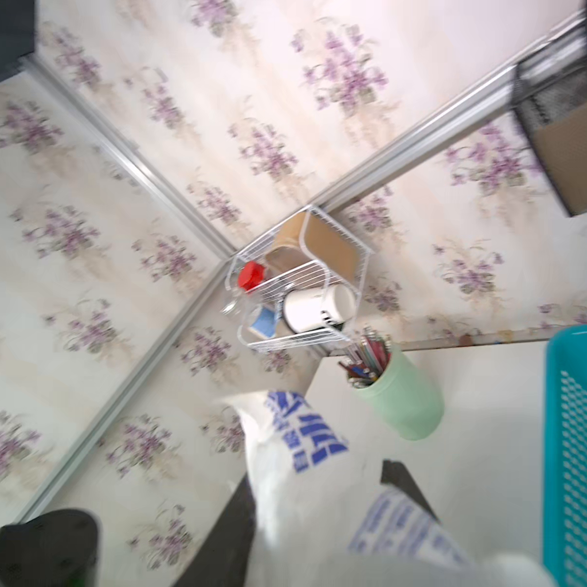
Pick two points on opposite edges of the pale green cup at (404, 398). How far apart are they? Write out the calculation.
Real size ≈ 10.3 cm
Endpoints: (384, 420), (426, 375)
Size in the image = √((426 − 384)² + (420 − 375)²) = 62 px
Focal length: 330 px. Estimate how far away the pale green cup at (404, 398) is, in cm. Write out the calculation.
Depth = focal length × real size / size in the image = 330 × 10.3 / 62 = 54.8 cm
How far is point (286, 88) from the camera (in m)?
0.511
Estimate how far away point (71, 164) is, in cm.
70.9
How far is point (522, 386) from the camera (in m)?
0.527
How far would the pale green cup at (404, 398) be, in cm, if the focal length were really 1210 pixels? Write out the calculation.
Depth = focal length × real size / size in the image = 1210 × 10.3 / 62 = 201.0 cm
